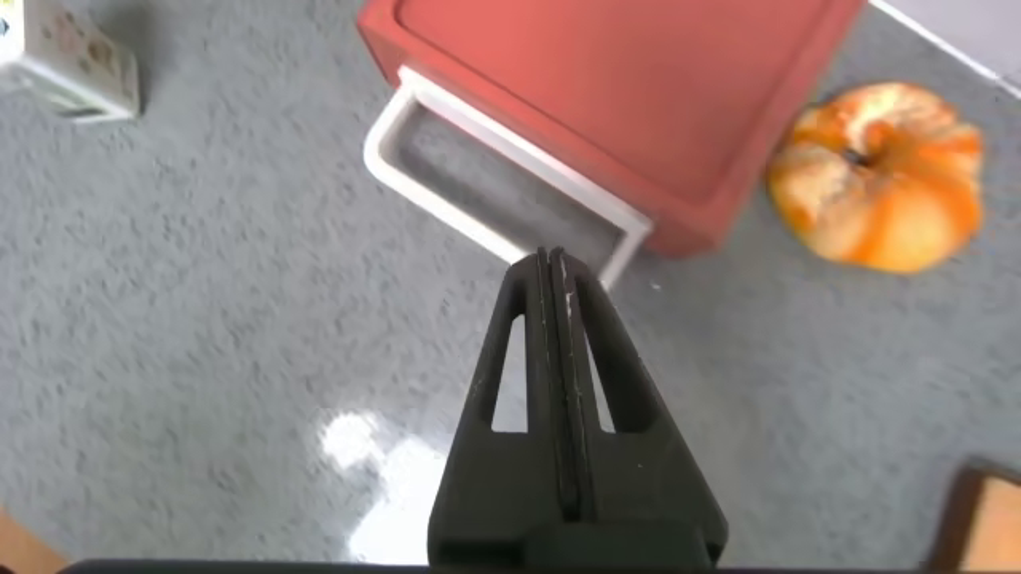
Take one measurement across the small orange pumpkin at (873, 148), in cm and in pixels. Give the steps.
Real span ~ 10.8 cm
Edges: (873, 83), (873, 268)
Apparent span = 268 - 83 = 185 px
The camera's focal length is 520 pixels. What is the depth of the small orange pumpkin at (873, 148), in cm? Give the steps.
Depth = focal length * real span / apparent span = 520 * 10.8 / 185 = 30.4 cm
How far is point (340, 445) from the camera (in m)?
0.305
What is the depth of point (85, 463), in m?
0.307
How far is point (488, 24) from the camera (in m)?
0.238
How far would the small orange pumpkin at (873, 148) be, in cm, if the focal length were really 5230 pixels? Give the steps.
Depth = focal length * real span / apparent span = 5230 * 10.8 / 185 = 305.3 cm
